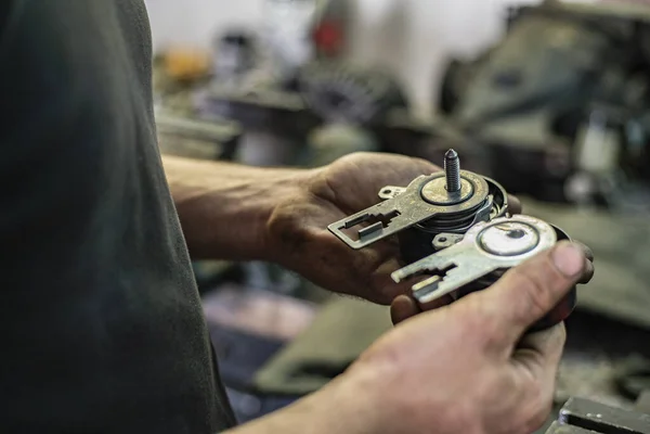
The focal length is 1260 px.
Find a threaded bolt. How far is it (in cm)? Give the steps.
Pixel: (452, 170)
Edge pixels: (451, 149), (454, 192)
Span in the image = √((454 - 451)² + (192 - 149)²) = 43 px
Physical span ≈ 2.5 cm
Depth = focal length × physical span / span in the image = 1260 × 2.5 / 43 = 73.3 cm
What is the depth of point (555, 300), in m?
0.652
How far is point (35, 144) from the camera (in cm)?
60.7
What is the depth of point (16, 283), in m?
0.617
